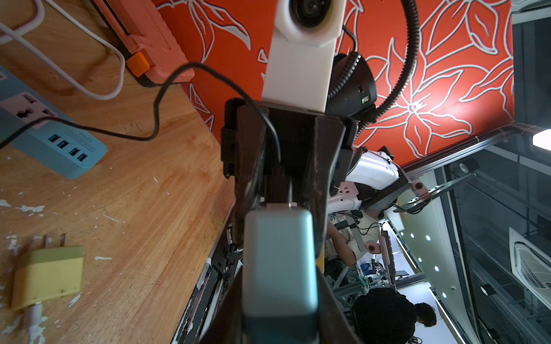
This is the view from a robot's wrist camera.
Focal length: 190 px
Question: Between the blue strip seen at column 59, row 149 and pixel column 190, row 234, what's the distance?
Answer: 23 centimetres.

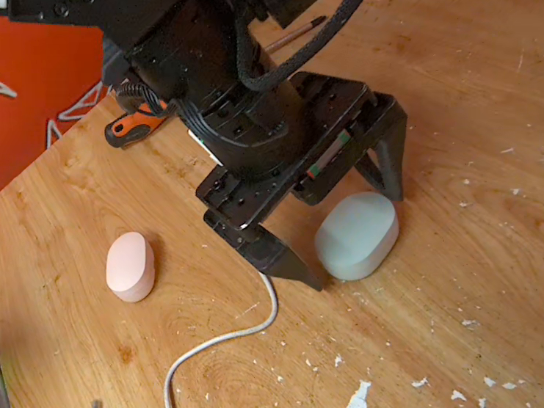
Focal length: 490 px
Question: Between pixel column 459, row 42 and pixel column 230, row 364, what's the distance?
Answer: 31 centimetres.

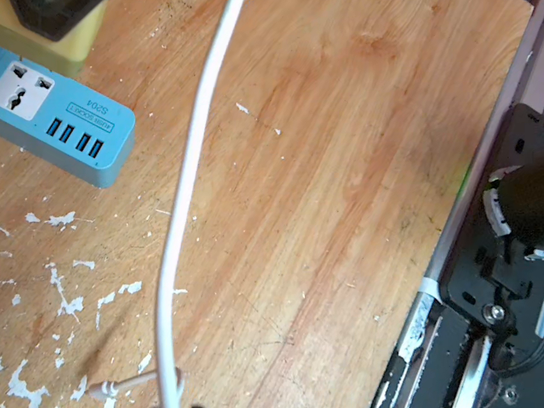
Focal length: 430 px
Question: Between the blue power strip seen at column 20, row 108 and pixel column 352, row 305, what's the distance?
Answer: 26 centimetres.

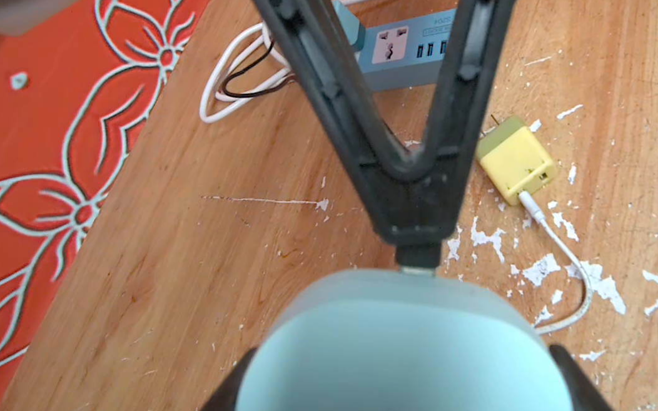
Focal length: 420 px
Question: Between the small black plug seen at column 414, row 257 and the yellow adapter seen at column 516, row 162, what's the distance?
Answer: 21 centimetres.

